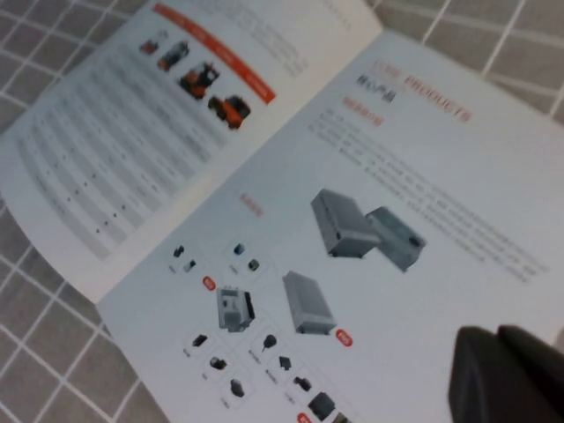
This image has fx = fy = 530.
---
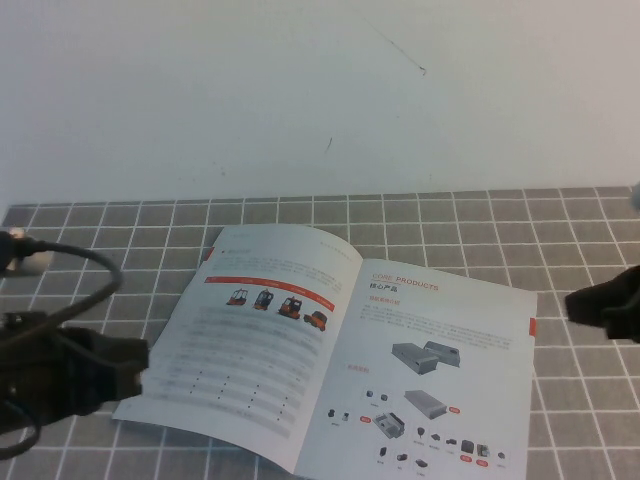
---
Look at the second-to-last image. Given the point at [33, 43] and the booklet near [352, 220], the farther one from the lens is the point at [33, 43].
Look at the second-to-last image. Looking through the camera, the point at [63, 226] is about forty-one centimetres away.
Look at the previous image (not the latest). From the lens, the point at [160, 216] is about thirty-nine centimetres away.
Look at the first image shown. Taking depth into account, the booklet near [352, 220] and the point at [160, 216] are fourteen centimetres apart.
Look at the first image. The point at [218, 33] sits forty-five centimetres from the camera.
